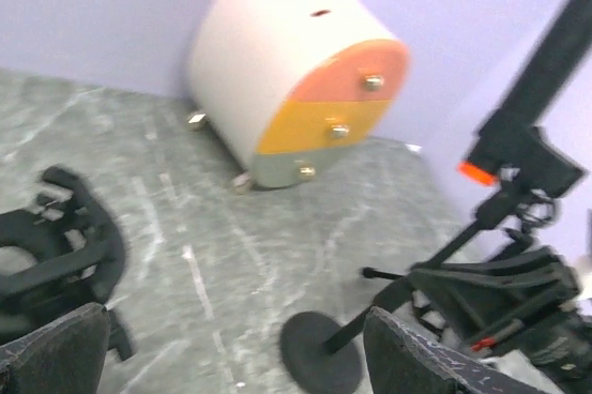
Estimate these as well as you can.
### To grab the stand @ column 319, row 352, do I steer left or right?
It's right for the stand @ column 319, row 352.

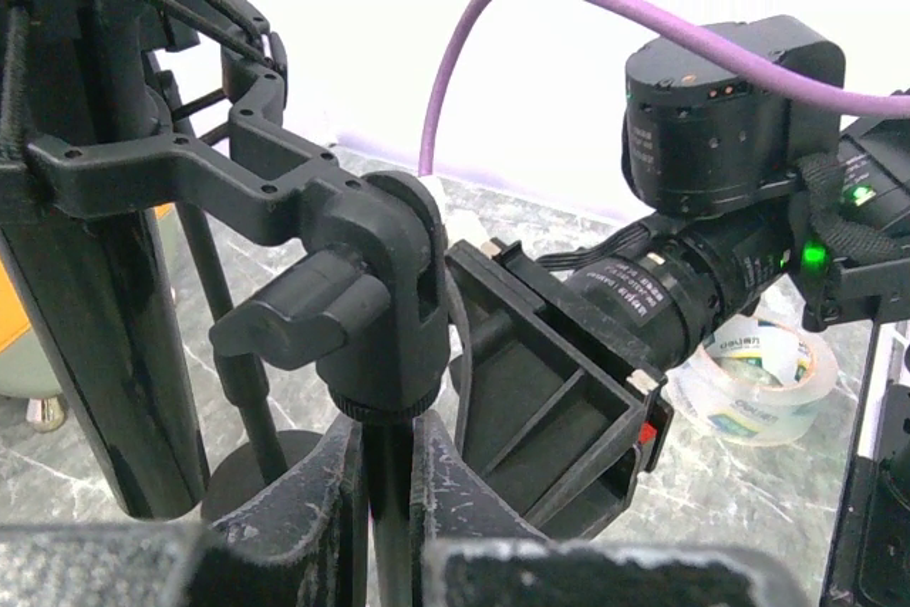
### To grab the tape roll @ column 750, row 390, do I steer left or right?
It's right for the tape roll @ column 750, row 390.

